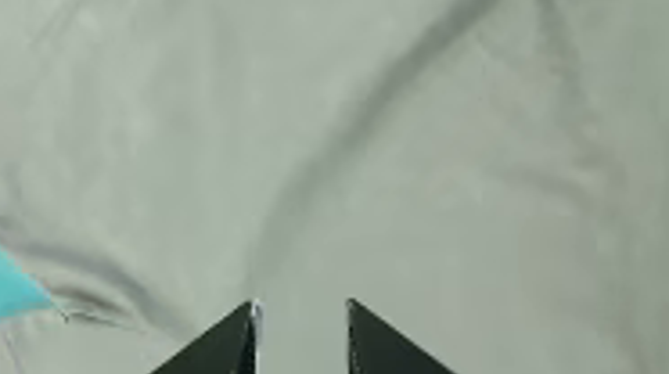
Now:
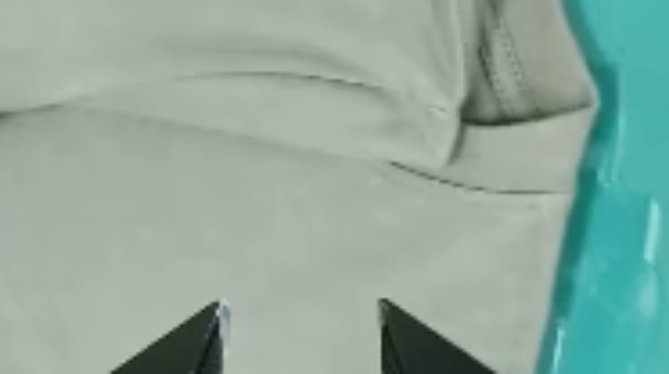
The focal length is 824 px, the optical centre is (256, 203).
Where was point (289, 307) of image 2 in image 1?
[517, 278]
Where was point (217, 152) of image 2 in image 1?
[493, 117]
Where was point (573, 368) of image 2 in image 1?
out of view
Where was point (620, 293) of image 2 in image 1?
out of view
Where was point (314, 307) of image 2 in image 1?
[543, 285]
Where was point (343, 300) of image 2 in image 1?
[574, 286]
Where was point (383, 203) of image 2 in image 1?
[648, 208]
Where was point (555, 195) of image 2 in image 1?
out of view
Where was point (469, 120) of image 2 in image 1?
out of view
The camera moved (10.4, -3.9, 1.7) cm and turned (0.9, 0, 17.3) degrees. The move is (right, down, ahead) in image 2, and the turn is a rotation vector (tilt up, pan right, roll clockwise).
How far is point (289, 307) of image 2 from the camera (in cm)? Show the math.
Same point in image 1: (517, 278)
Lens distortion: small
Corrected for the turn = (517, 278) rotated by (-0.9, 0, -17.3) degrees = (530, 210)
Shift in x = 530 - 289 = 241 px
Pixels from centre = 530 - 256 = 274 px
Depth = (focal length * move right - pixels from centre * move ahead) / shift = (824 * 10.4 - 274 * 1.7) / 241 = (8569.6 - 465.8) / 241 = 8103.8 / 241 = 33.6 cm
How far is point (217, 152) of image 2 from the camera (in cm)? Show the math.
Same point in image 1: (493, 117)
Lens distortion: small
Corrected for the turn = (493, 117) rotated by (-0.9, 0, -17.3) degrees = (458, 63)
Shift in x = 458 - 217 = 241 px
Pixels from centre = 458 - 256 = 202 px
Depth = (focal length * move right - pixels from centre * move ahead) / shift = (824 * 10.4 - 202 * 1.7) / 241 = (8569.6 - 343.4) / 241 = 8226.2 / 241 = 34.1 cm
